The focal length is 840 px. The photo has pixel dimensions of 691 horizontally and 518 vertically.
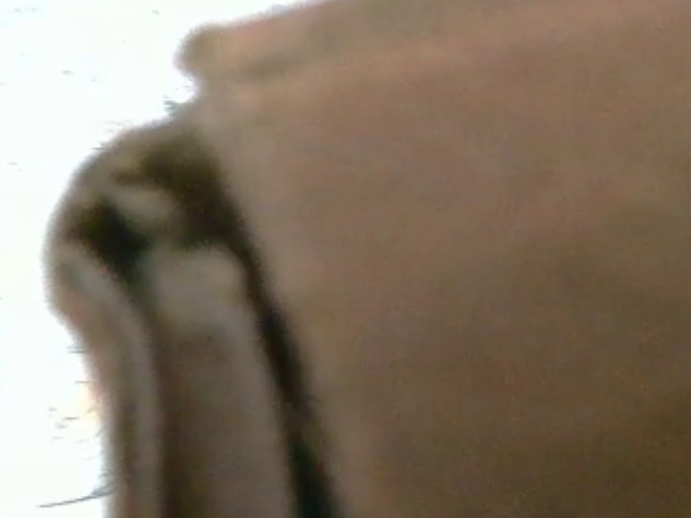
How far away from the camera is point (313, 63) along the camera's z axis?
0.803 ft

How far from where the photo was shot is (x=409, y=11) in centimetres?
24.8

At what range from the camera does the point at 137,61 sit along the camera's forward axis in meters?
0.269

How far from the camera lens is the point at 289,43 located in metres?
0.250

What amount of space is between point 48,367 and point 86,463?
0.098ft

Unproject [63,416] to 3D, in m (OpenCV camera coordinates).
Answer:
(-0.065, 0.037, 0.205)

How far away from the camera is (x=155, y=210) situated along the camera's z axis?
22.3 centimetres

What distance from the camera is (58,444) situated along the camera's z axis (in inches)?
7.89

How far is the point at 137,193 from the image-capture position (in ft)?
0.747

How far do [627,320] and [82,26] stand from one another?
7.93 inches

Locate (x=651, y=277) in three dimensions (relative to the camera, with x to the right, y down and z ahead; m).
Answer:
(0.068, 0.004, 0.179)

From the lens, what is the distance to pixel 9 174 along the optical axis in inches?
10.02

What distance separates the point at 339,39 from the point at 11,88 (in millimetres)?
105

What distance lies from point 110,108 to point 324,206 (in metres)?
0.084

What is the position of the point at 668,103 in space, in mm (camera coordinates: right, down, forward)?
(81, -39, 202)

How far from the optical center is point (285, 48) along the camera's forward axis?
0.820ft
